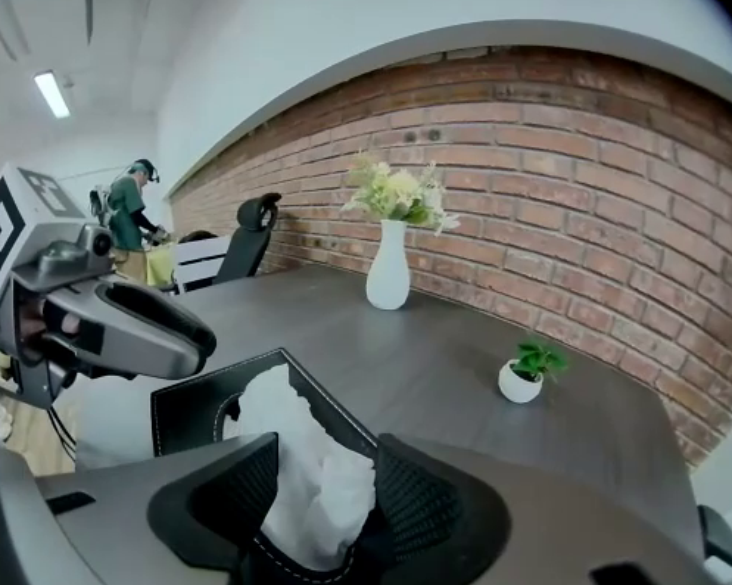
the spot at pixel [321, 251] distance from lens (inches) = 36.2
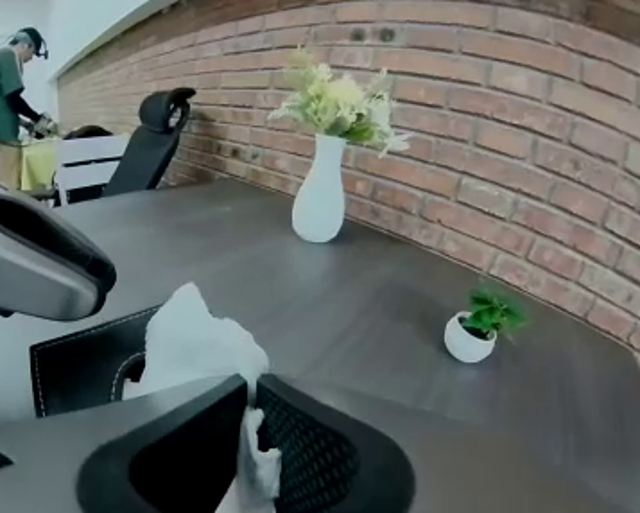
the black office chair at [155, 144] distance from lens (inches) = 28.1
